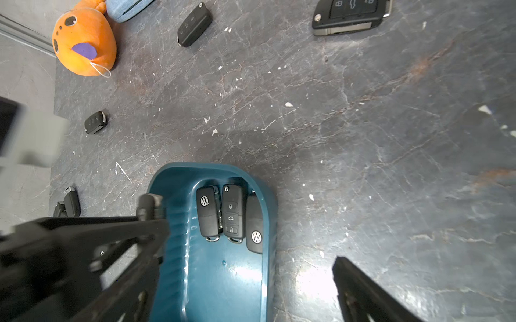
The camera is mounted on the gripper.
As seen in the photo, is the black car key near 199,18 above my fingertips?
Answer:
yes
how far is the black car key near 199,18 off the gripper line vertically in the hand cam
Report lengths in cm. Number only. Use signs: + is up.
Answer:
14.6
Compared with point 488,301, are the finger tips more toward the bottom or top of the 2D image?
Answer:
top
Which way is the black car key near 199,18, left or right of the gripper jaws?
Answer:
left
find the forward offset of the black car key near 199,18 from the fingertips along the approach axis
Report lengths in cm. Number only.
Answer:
26.6
